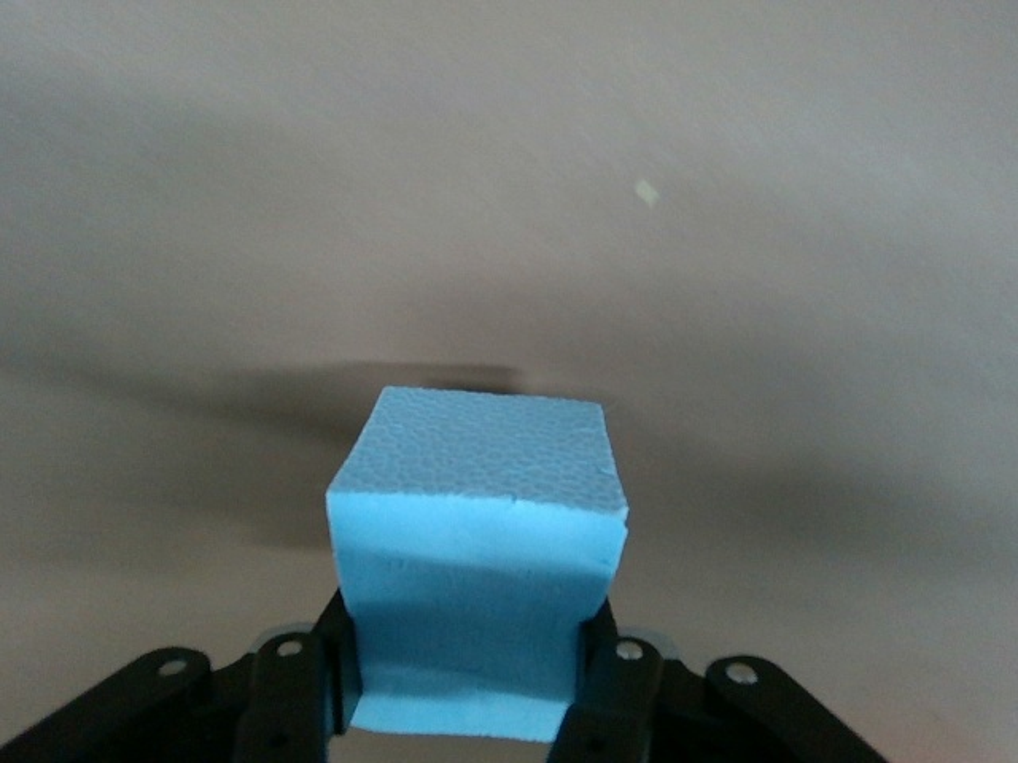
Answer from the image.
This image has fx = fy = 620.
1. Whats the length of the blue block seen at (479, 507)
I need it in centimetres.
7.6 cm.
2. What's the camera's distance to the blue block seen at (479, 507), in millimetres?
110 mm.
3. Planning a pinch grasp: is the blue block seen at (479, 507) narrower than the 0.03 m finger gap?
No.
